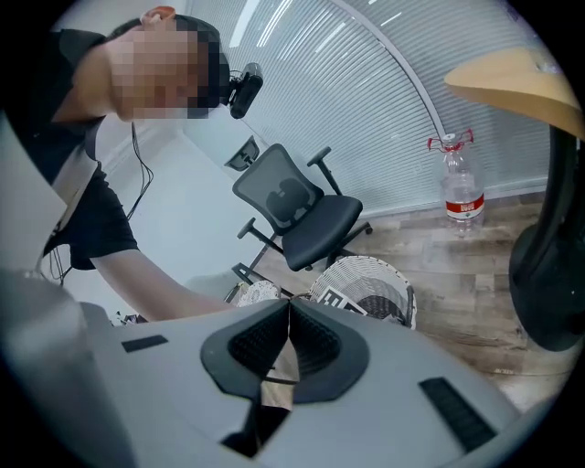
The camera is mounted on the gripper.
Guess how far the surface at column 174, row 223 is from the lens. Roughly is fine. Approximately 174 cm.
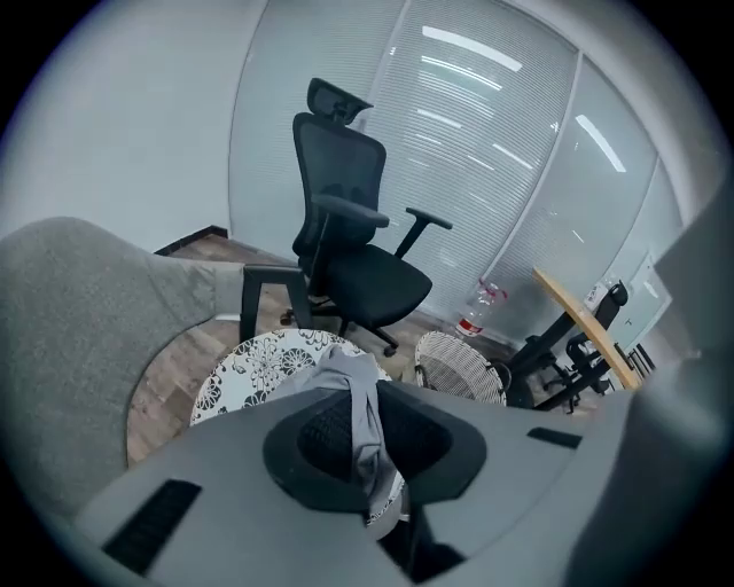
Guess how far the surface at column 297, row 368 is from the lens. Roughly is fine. Approximately 33 cm.
